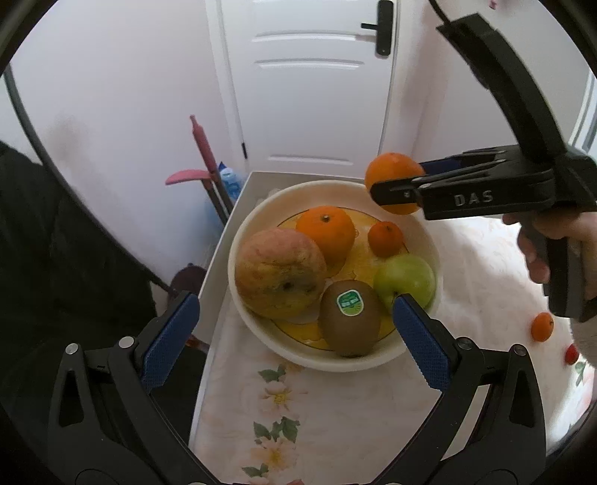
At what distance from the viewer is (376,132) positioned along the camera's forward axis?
103.2 centimetres

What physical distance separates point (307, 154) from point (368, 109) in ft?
1.360

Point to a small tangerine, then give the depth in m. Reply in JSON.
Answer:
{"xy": [385, 238], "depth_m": 0.206}

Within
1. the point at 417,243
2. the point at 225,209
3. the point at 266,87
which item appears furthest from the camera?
the point at 266,87

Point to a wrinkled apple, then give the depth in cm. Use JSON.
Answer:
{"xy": [280, 272], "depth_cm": 14.4}

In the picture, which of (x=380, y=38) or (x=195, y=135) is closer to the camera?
(x=195, y=135)

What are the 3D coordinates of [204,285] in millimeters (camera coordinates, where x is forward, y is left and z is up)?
(172, 76, -46)

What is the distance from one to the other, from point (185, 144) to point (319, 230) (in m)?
0.799

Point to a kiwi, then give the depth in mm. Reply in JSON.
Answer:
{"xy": [349, 317], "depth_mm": 151}

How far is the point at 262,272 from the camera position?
0.468 feet

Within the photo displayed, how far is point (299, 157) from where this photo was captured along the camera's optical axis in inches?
48.59

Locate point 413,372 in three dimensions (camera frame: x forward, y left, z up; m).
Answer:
(0.152, -0.101, -0.126)

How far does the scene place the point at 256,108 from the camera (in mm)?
1013

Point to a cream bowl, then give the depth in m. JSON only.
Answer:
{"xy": [417, 231], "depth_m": 0.215}

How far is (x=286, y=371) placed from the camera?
0.162 m

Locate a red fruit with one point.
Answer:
(571,354)

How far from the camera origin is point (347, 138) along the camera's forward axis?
1092 mm

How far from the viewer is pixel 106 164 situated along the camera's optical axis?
0.415m

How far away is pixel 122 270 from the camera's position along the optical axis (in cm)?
32.9

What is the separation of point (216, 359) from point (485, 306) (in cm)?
27.7

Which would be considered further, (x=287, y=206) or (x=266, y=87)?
(x=266, y=87)

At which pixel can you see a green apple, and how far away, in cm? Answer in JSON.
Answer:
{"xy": [404, 280], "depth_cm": 15.7}

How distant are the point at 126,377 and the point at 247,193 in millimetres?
225
